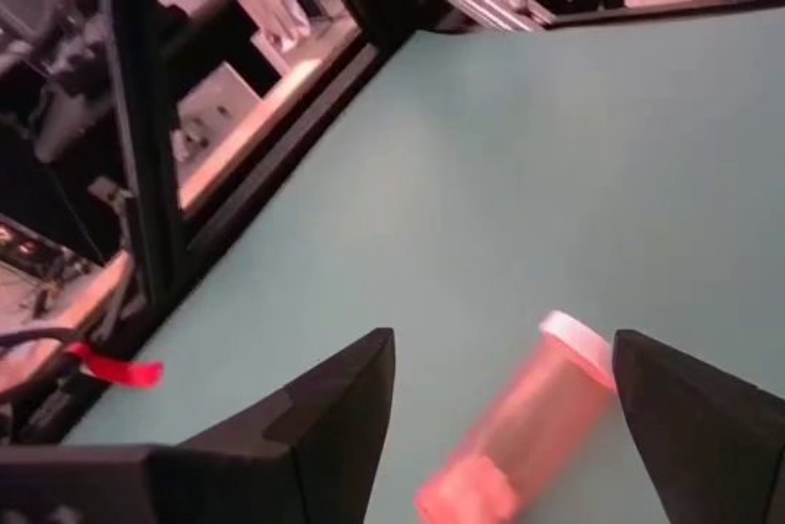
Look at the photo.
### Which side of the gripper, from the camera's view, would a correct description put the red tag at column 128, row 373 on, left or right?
left

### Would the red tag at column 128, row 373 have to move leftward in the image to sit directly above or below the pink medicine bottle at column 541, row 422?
no

